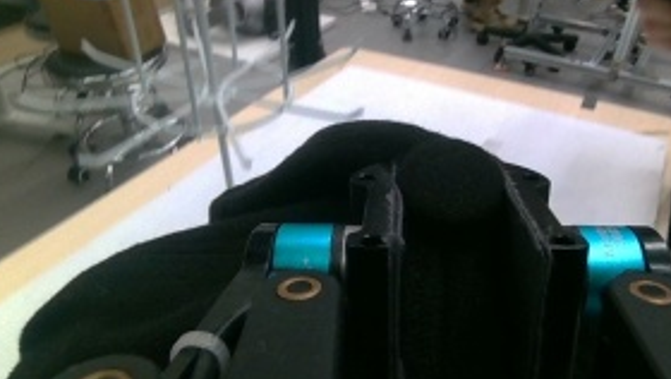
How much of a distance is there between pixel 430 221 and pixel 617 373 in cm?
4.5

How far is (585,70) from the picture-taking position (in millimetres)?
2142

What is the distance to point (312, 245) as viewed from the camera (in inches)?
3.31

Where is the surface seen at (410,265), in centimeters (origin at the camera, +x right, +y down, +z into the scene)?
(1.4, 1.4, 9.6)

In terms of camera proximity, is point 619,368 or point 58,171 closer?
point 619,368

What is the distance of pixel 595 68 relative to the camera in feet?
6.956

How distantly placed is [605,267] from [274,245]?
0.052m

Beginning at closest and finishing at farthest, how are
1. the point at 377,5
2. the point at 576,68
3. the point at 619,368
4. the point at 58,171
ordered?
the point at 619,368 < the point at 58,171 < the point at 576,68 < the point at 377,5

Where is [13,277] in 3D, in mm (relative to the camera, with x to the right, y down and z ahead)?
(-296, 81, 519)

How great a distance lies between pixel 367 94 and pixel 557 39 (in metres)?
2.061

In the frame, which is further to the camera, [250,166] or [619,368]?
[250,166]

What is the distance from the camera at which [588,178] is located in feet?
1.960

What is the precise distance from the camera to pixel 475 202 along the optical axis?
0.335 ft

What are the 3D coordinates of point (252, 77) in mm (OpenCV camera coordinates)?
(-345, -477, 2273)

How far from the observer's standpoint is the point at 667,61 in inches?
94.24

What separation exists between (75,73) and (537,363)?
1.580 m

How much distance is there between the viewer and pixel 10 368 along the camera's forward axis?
43.7 centimetres

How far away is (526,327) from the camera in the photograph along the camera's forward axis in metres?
0.081

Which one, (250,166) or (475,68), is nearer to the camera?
(250,166)

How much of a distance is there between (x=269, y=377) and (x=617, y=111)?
2.662 feet

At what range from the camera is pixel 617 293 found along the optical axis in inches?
2.57

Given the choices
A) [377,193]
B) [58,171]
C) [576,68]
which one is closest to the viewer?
[377,193]

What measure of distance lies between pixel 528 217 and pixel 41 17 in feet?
6.313
